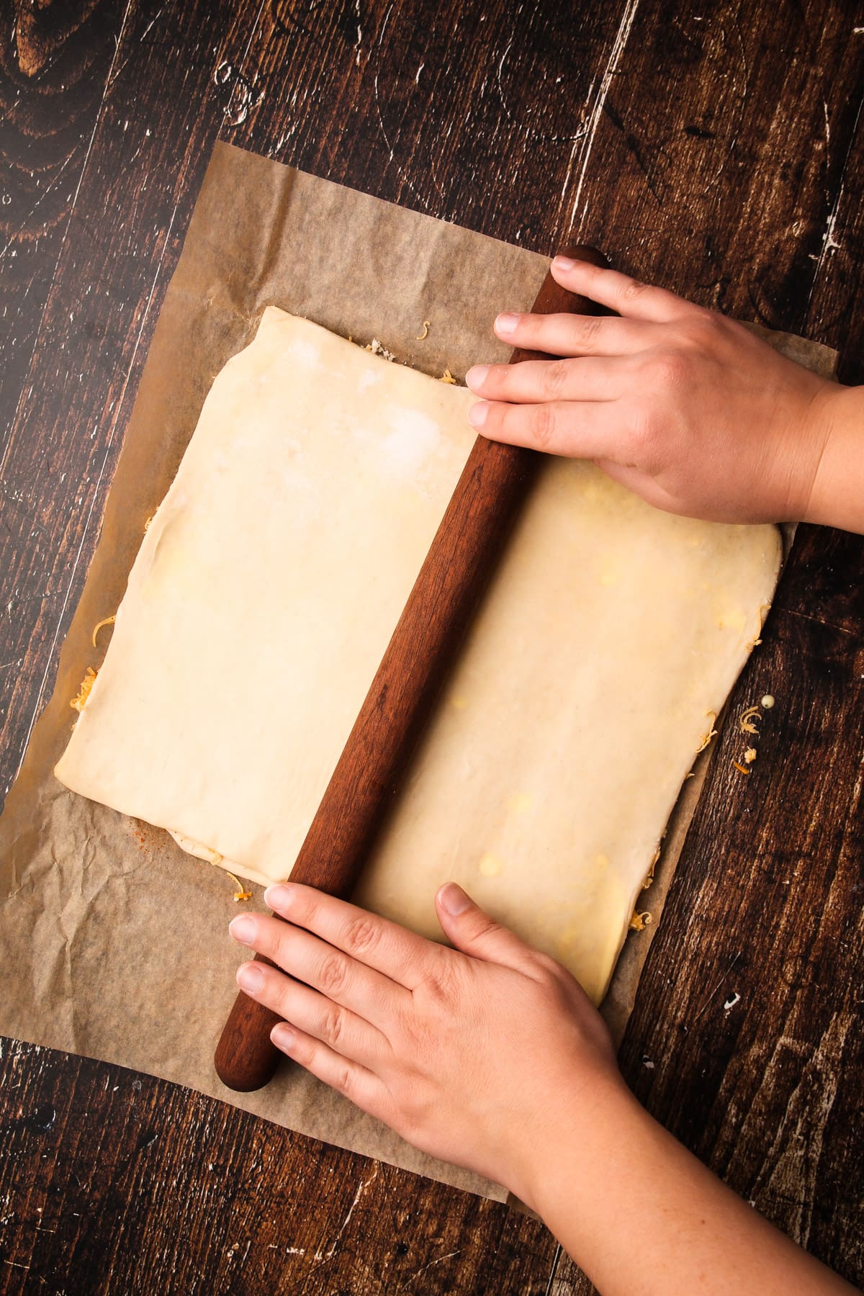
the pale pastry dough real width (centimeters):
25.5
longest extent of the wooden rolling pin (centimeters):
37.2
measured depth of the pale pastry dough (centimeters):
44.0
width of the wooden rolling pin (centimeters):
2.4
